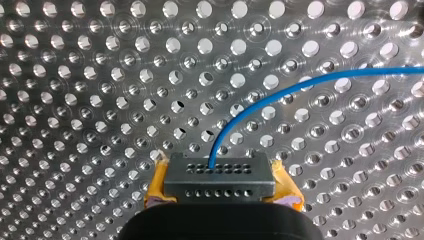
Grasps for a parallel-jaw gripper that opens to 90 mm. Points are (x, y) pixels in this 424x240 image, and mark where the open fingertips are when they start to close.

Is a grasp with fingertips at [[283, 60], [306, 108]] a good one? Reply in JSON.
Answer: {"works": true}

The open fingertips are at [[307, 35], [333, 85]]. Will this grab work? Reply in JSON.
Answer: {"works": false, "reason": "slips"}

